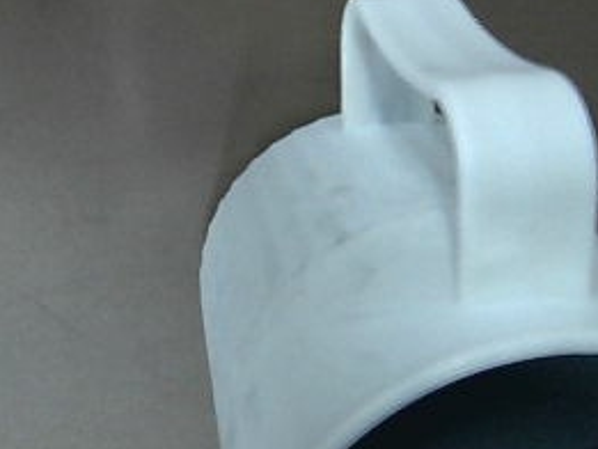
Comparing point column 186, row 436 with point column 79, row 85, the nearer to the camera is point column 79, row 85.
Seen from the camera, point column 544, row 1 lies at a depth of 22.2 cm.
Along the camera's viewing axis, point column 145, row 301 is 24.2 cm out.
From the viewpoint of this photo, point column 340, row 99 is 22.6 cm away.
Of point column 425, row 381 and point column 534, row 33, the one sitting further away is point column 534, row 33.
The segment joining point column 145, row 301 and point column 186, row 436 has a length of 3.9 cm.
